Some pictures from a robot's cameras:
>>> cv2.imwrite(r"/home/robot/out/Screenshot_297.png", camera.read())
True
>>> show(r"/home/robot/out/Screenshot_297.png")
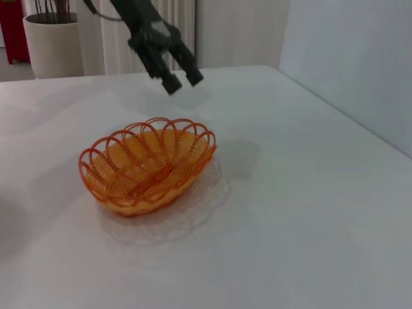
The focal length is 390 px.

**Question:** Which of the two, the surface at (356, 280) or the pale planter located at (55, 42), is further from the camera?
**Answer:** pale planter located at (55, 42)

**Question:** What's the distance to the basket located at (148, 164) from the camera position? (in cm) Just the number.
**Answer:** 47.7

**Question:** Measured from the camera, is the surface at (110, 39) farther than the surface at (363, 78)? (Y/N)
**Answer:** Y

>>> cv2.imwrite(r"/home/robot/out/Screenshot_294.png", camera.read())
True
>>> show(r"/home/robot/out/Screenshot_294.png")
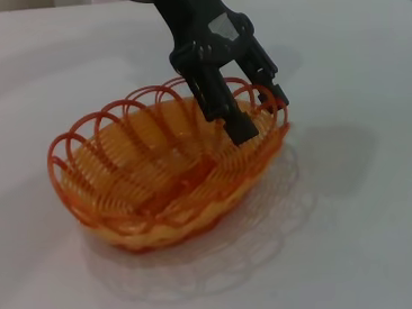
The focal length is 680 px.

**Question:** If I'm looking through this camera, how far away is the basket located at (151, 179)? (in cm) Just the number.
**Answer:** 46.5

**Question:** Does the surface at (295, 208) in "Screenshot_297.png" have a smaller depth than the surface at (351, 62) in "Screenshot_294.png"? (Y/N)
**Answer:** Y

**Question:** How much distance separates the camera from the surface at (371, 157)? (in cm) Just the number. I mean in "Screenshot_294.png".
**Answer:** 48.5

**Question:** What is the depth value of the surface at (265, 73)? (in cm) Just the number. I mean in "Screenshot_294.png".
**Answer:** 45.5

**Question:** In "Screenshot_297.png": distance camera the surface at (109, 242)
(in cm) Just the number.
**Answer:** 36.8

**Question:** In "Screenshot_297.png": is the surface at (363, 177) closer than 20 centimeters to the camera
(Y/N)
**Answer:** N

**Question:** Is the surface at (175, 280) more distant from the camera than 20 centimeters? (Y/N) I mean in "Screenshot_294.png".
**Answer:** Y

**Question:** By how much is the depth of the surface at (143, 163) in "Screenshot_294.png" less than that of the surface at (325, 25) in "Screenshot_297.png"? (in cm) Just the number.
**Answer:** 20.4

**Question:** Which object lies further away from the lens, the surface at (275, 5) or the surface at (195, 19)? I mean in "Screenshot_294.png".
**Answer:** surface at (275, 5)

